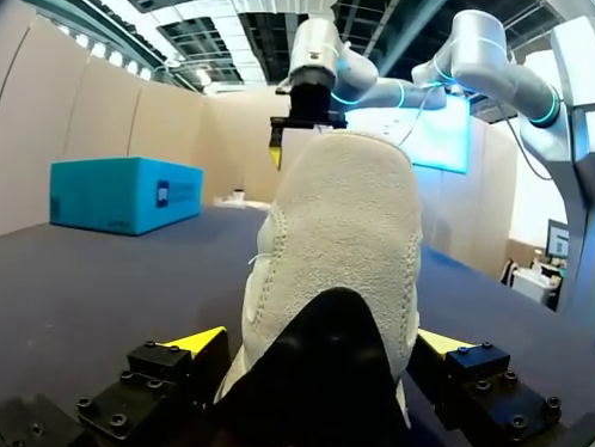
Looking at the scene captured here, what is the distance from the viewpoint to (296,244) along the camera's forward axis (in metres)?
0.072

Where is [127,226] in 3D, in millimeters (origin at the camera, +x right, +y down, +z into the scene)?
(-313, 1, 387)

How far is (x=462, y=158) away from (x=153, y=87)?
293.5 cm

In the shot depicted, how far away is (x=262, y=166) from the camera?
7.726ft

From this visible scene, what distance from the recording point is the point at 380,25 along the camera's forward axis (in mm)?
3307

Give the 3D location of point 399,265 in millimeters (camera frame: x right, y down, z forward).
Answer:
(29, 12, 68)

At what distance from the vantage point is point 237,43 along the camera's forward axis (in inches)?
144.80

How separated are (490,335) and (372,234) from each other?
0.694ft

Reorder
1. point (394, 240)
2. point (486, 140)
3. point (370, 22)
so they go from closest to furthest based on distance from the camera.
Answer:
point (394, 240)
point (486, 140)
point (370, 22)

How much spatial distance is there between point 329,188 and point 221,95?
2.851 metres

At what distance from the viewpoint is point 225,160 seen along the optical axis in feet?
7.990

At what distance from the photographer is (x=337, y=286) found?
67mm

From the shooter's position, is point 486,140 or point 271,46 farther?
point 271,46

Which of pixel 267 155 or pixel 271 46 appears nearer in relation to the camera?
pixel 267 155

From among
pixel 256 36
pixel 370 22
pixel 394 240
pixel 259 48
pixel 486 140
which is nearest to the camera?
pixel 394 240

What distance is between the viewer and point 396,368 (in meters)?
0.069

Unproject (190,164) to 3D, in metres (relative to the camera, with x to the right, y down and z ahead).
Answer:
(-1.167, -0.646, 2.528)

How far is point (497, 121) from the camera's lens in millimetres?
2775

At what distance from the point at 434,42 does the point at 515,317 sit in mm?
4734

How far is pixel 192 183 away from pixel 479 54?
75.0cm

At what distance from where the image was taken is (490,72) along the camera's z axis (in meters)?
0.306

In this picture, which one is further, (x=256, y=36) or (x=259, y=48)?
(x=259, y=48)

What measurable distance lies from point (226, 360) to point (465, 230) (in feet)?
8.499
